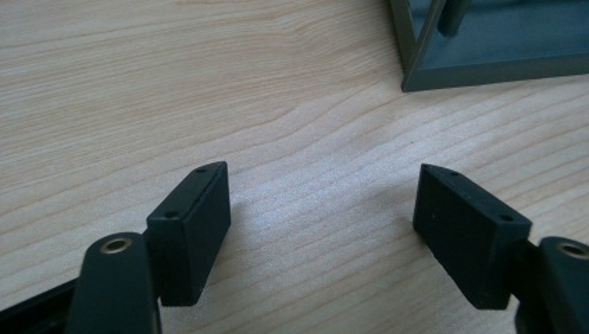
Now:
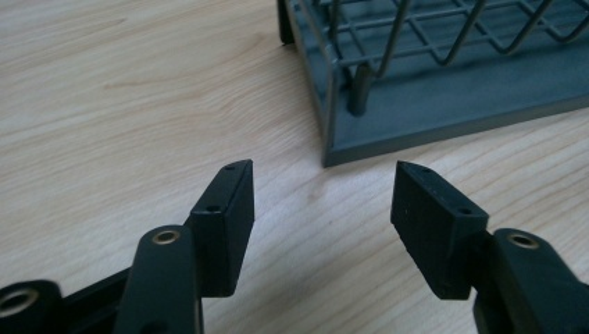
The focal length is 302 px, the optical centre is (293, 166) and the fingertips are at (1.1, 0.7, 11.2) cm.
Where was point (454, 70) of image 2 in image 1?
[557, 1]
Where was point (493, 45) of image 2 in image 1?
out of view
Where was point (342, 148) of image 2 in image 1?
[426, 73]
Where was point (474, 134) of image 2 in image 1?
[569, 76]
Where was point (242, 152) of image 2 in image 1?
[317, 70]
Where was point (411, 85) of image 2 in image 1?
[509, 12]
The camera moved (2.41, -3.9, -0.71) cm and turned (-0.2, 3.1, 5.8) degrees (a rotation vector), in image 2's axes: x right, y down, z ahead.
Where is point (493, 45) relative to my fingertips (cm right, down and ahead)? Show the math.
Match in image 1: out of view, so can't triangulate
Estimated depth: about 16.5 cm
Right of the camera: about 11.1 cm
Down from the camera: about -6.7 cm
From the fingertips = (right, down, depth) - fingertips = (11.1, -6.7, 16.5) - (1.1, 0.7, 11.2) = (10.0, -7.4, 5.3) cm
If I closed now, would that point be between the fingertips? no
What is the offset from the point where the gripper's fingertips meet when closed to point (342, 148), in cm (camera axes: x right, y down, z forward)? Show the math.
Match in image 1: (426, 73)
Lens distortion: small
Corrected for the turn = (426, 73) rotated by (0.2, -3.1, -5.8) degrees = (397, 62)
Disparity in y = 62 - 148 = -86 px
Pixels from centre = 62 - 166 = -104 px
Depth = (focal length * move down - pixels from centre * move ahead) / disparity = (302 * (-3.9) - (-104) * (-0.71)) / (-86) = (-1177.8 - 73.84) / (-86) = -1251.64 / (-86) = 14.6 cm
Right of the camera = (x - centre x) * depth / focal length = (342 - 293) * 14.6 / 302 = 2.4 cm
Down from the camera = (y - centre y) * depth / focal length = (148 - 166) * 14.6 / 302 = -0.9 cm
From the fingertips = (right, down, depth) - fingertips = (2.4, -0.9, 14.6) - (1.1, 0.7, 11.2) = (1.3, -1.6, 3.4) cm
If I closed now, would that point be between the fingertips? no
